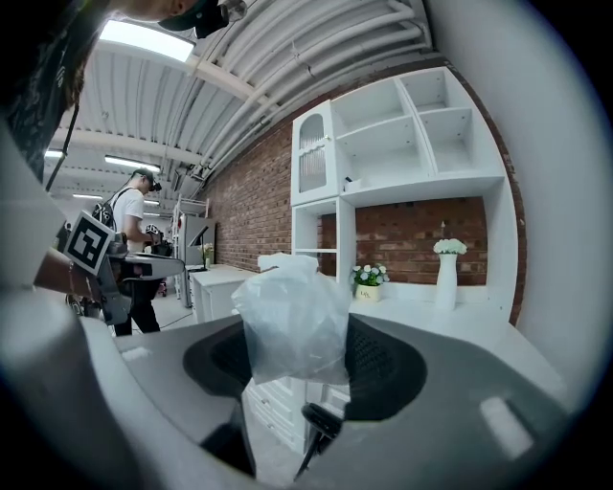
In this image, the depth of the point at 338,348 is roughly 2.8 inches.
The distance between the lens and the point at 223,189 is 89.1 inches.
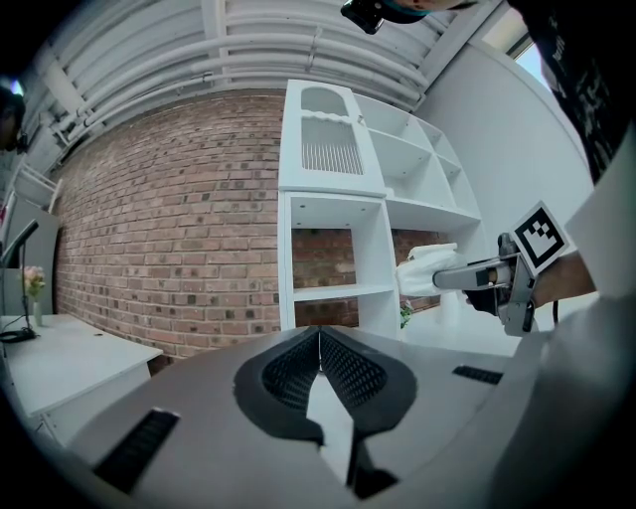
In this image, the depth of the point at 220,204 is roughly 23.5 inches.
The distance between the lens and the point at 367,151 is 16.1 inches.
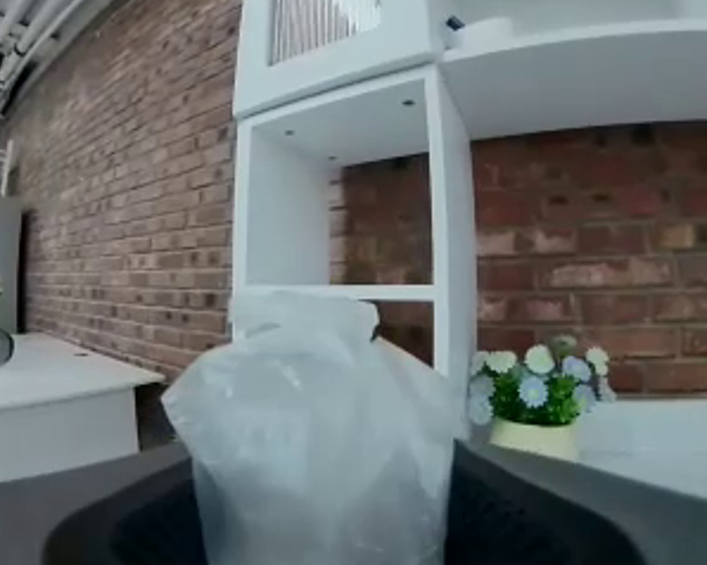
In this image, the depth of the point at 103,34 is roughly 53.2 inches.
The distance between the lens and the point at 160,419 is 40.3 inches.
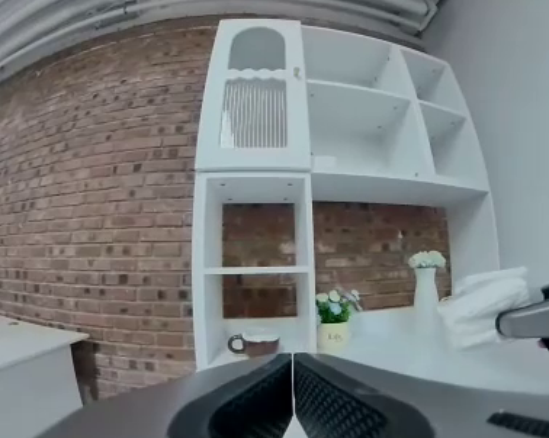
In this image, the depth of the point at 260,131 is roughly 23.0 inches.
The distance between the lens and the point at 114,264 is 30.5 inches.
